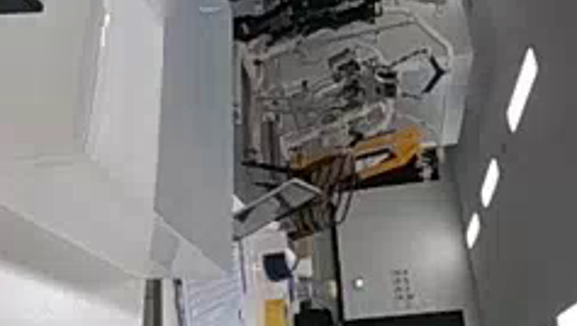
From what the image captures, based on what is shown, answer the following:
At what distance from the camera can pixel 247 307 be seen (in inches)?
48.45

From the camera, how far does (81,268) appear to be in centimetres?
41.1

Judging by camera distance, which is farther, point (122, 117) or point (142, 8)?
point (142, 8)

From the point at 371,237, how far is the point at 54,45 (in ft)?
25.958

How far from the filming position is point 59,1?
1.039 feet

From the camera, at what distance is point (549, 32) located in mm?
4562

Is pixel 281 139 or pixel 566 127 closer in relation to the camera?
pixel 566 127

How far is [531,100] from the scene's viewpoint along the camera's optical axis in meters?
5.086

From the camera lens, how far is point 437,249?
7.705 m

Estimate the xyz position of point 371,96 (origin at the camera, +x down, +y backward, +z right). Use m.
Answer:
(-0.529, -4.260, 0.662)

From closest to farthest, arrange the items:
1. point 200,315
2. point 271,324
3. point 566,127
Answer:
point 200,315 < point 271,324 < point 566,127

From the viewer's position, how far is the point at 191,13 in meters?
0.644

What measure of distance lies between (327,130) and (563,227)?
2.293 m

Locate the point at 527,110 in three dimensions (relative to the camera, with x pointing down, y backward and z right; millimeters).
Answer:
(-512, -5203, 2352)

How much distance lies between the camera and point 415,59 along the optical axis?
404.4cm

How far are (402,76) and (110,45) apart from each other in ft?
12.743

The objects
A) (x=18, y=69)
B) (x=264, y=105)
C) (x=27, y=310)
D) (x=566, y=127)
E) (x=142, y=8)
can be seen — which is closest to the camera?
(x=18, y=69)

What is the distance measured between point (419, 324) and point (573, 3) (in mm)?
4965

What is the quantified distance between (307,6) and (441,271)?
547.3 centimetres

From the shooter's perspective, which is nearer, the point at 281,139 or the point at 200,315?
the point at 200,315

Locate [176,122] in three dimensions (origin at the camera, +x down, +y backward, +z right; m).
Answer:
(-0.044, -0.592, -0.124)

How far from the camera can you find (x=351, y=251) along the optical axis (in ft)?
26.264

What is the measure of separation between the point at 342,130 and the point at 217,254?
15.388 ft
